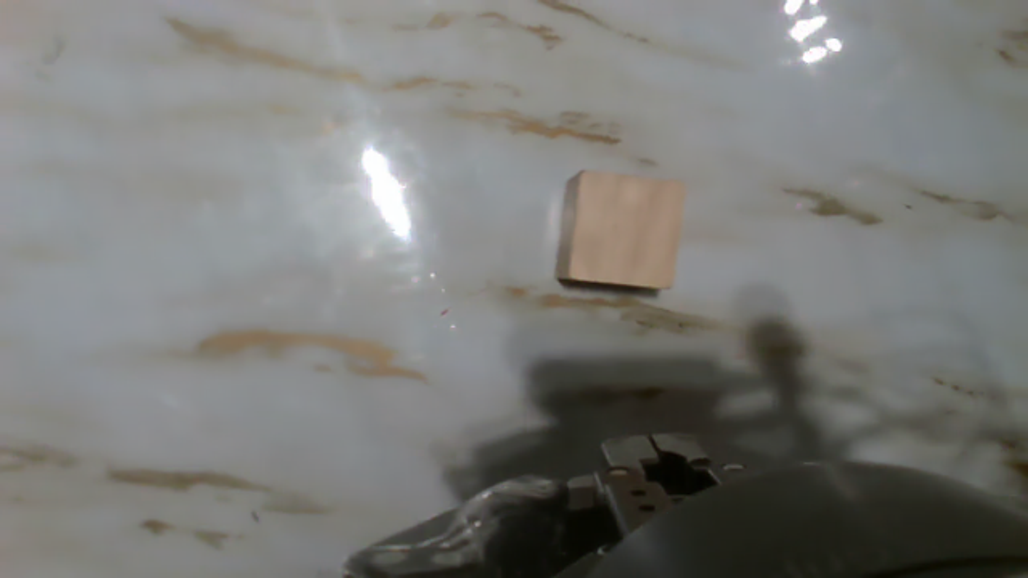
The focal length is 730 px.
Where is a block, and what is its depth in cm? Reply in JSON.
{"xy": [622, 209], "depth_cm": 33.1}
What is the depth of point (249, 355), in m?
0.360
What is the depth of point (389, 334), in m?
0.368
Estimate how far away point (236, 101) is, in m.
0.357
